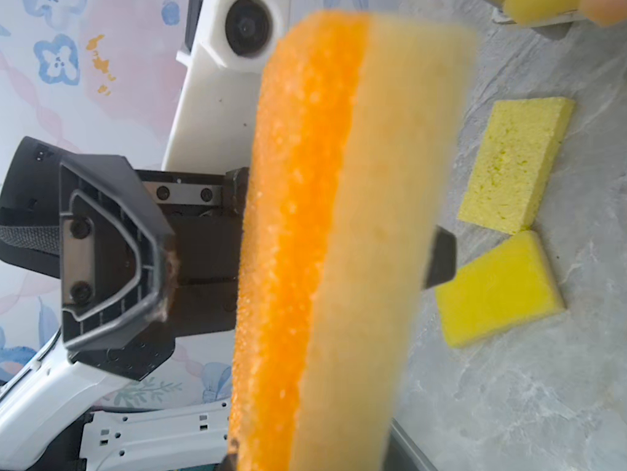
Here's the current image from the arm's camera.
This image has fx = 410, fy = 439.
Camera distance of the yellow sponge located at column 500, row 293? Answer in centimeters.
37.9
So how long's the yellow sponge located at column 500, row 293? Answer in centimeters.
11.2
